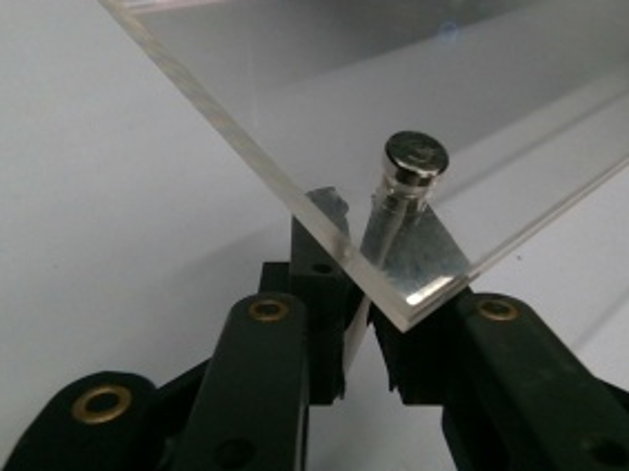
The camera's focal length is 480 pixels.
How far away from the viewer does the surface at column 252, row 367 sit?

6.1 centimetres

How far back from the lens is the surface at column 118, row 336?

10.5 centimetres

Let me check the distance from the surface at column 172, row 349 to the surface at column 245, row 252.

3.0 centimetres

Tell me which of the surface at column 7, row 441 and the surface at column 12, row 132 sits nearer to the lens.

the surface at column 7, row 441

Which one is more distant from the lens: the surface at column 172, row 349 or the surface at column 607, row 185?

the surface at column 607, row 185

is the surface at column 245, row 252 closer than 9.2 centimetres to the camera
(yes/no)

no

